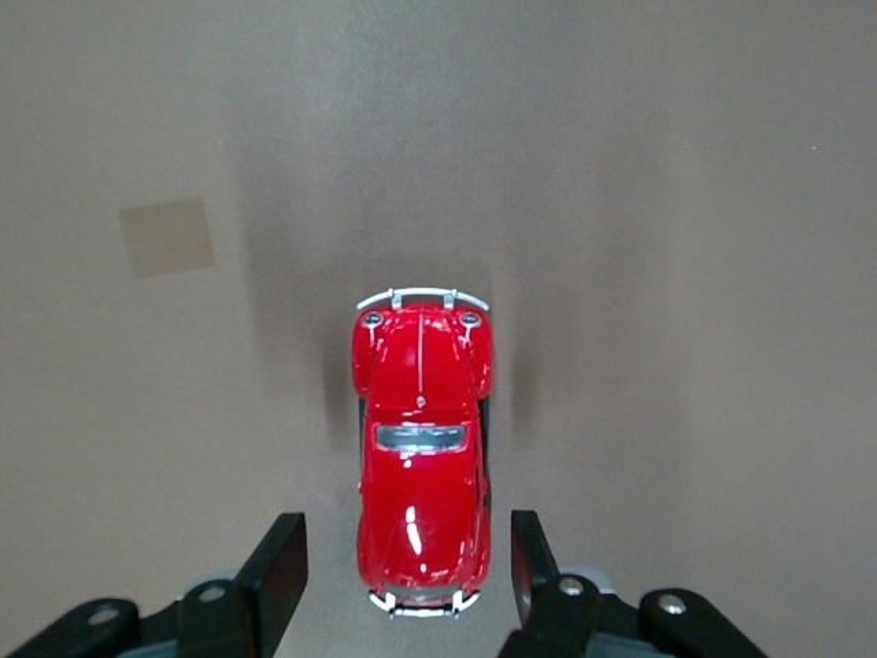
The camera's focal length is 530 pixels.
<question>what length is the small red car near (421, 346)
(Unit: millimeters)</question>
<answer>About 103 mm.</answer>
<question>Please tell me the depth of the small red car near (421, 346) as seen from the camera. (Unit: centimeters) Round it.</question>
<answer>Looks like 15 cm.</answer>
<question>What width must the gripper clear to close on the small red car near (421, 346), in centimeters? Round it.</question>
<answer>4 cm</answer>
